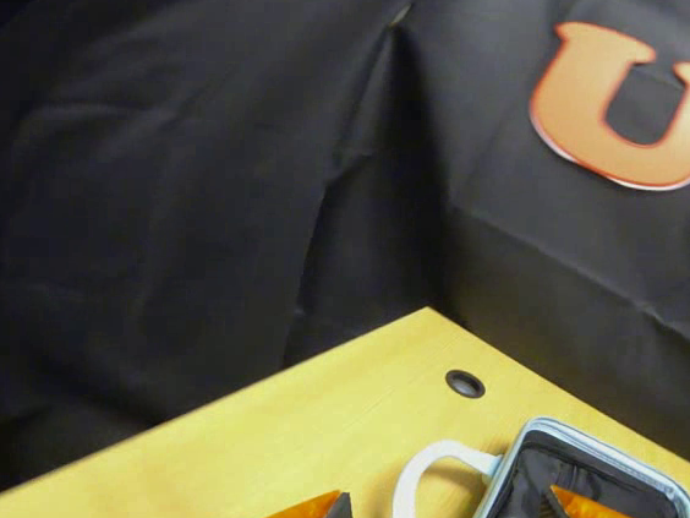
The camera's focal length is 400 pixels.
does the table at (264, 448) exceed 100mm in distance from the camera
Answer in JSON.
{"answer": true}
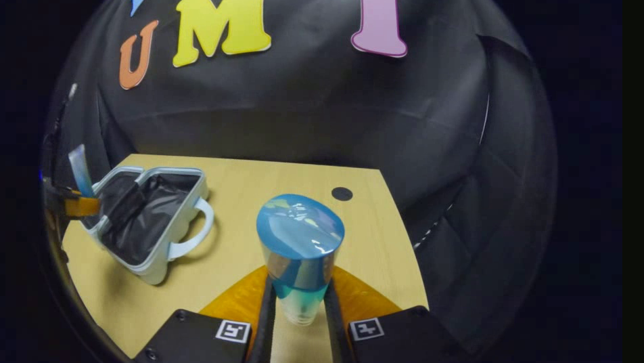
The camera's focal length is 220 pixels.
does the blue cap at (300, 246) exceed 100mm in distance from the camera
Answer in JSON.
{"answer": false}
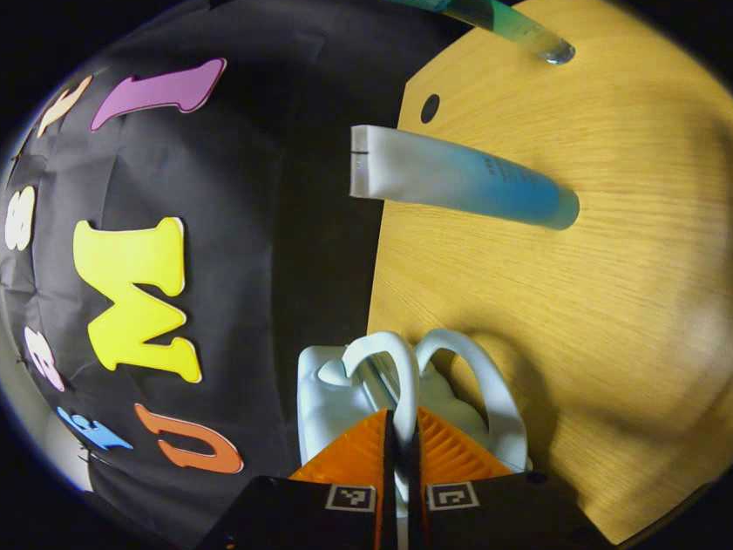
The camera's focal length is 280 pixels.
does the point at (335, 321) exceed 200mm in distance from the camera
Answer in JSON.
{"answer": true}
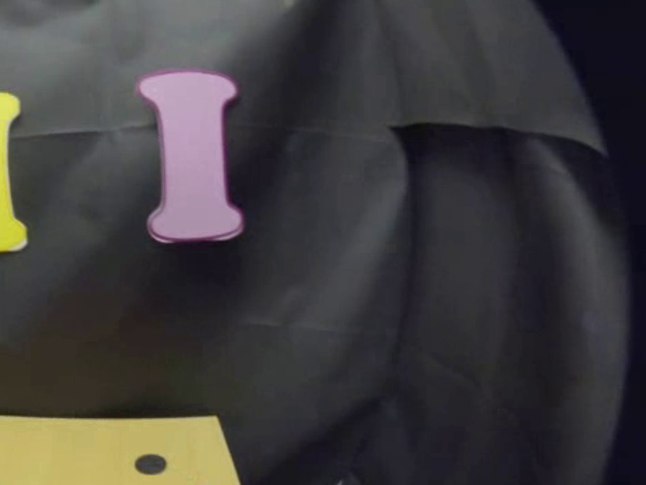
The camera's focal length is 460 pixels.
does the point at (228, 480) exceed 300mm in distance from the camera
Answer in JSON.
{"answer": true}
